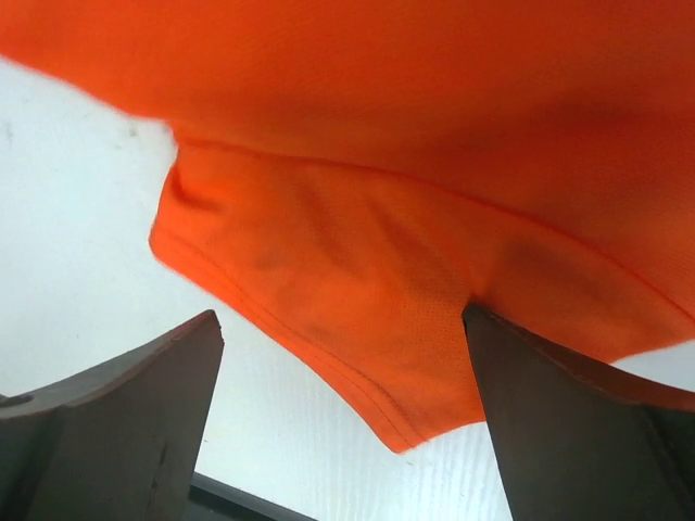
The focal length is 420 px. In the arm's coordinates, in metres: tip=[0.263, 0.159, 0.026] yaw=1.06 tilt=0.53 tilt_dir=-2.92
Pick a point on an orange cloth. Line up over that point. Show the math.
Orange cloth: pixel (394, 162)
Spot straight below the gripper: (360, 293)
Error right in the image ≈ 0.009 m
Error up in the image ≈ 0.050 m
Image right, in the arm's axes = (cos(yaw), sin(yaw)) = (cos(1.06), sin(1.06)) = (0.489, 0.872)
Image up, in the arm's axes = (-sin(yaw), cos(yaw)) = (-0.872, 0.489)
Move = error right × image right + error up × image up = 0.009 × (0.489, 0.872) + 0.050 × (-0.872, 0.489) = (-0.039, 0.032) m
Target = tip + move = (0.263, 0.159) + (-0.039, 0.032) = (0.224, 0.191) m
Length of the move = √((-0.039)² + 0.032²) = 0.050 m
Lined up already (within 0.02 m)? 0.050 ≥ 0.02, so no
